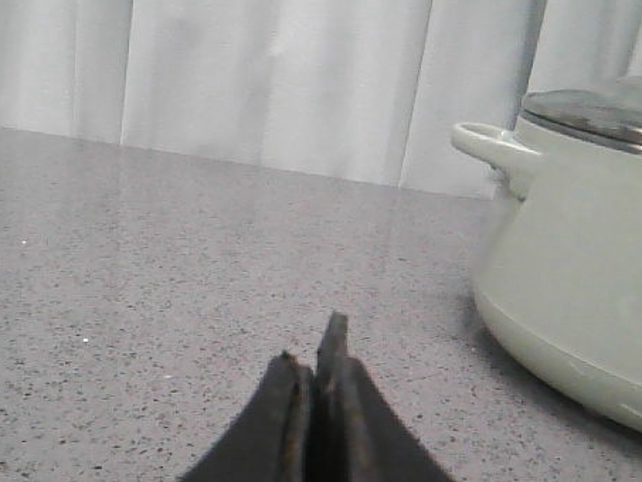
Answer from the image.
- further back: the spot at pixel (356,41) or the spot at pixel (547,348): The spot at pixel (356,41).
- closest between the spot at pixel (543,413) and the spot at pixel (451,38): The spot at pixel (543,413).
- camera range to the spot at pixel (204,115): 77.7 centimeters.
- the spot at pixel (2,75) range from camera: 77.1 centimeters.
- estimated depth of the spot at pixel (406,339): 39.6 centimeters.
